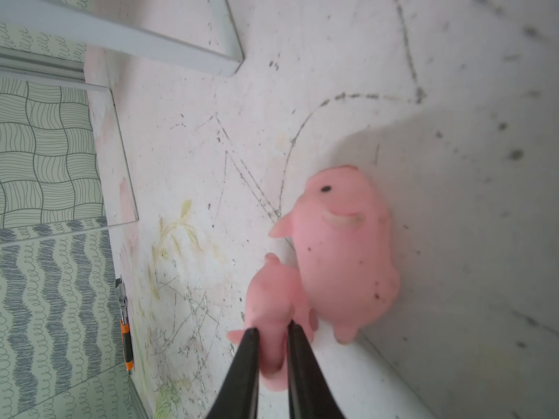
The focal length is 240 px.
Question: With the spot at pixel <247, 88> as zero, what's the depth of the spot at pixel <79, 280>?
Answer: 41.9 cm

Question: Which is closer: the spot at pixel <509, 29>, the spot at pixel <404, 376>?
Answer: the spot at pixel <509, 29>

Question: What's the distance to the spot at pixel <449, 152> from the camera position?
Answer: 6.6 cm

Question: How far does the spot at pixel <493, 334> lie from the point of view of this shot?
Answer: 6.5 cm

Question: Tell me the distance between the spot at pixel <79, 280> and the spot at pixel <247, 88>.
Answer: 65.9 cm

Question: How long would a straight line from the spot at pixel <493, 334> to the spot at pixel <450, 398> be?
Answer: 2.5 cm

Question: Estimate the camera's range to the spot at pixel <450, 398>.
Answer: 7.4 cm

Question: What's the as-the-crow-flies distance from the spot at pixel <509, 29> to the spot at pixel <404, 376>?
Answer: 9.7 cm

